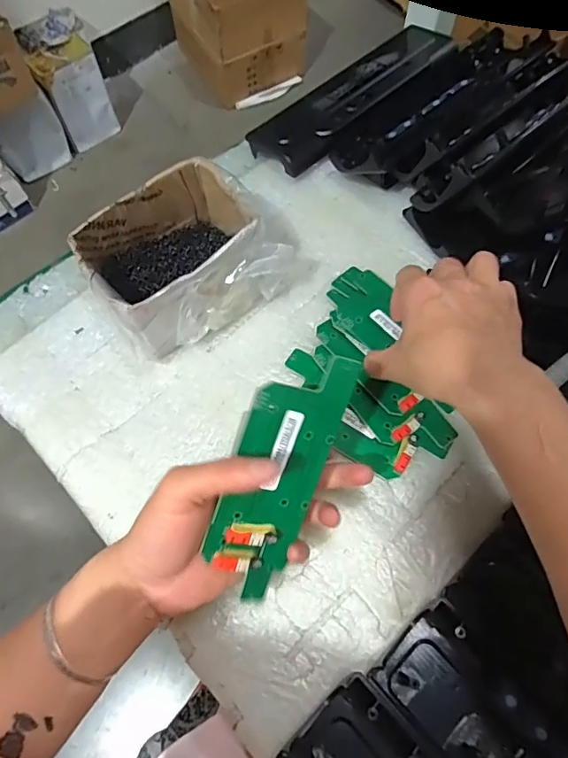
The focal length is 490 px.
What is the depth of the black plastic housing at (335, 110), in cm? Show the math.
Endpoints: (268, 157), (447, 37)
Real size ≈ 21.7 cm
Apparent size = √((447 − 268)² + (157 − 37)²) = 216 px
Depth = focal length × real size / apparent size = 490 × 21.7 / 216 = 49.2 cm
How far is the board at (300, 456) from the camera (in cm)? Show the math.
Endpoints: (335, 356), (240, 597)
Real size ≈ 14.7 cm
Apparent size = √((335 − 240)² + (597 − 356)²) = 259 px
Depth = focal length × real size / apparent size = 490 × 14.7 / 259 = 27.8 cm
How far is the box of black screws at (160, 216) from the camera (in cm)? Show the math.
Endpoints: (103, 300), (239, 184)
Real size ≈ 13.8 cm
Apparent size = √((239 − 103)² + (300 − 184)²) = 179 px
Depth = focal length × real size / apparent size = 490 × 13.8 / 179 = 37.8 cm
